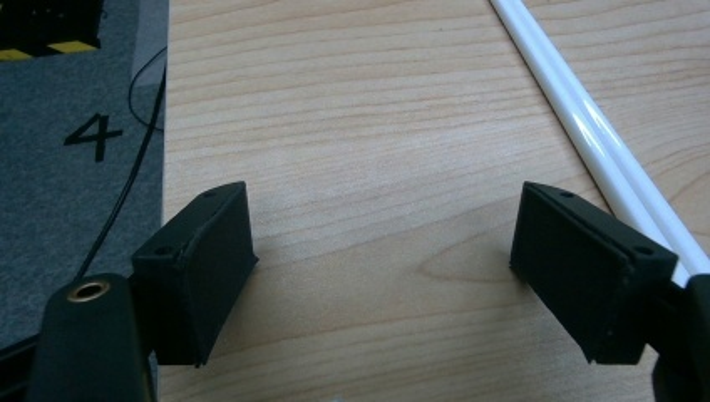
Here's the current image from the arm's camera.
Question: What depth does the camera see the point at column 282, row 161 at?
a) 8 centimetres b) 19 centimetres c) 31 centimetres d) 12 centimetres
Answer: d

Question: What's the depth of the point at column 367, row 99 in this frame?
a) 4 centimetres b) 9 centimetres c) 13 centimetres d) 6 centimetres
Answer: c

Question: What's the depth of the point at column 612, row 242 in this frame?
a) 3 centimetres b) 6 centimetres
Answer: b

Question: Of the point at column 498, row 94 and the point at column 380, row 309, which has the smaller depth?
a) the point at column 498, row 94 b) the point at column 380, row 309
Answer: b

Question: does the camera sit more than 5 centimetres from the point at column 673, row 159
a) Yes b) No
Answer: a

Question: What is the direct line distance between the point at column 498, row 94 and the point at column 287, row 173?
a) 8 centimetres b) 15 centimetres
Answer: a

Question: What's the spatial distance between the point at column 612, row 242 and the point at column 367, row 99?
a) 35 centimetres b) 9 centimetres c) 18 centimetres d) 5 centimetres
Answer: b

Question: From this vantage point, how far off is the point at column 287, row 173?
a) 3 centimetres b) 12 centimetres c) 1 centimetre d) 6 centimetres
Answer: b

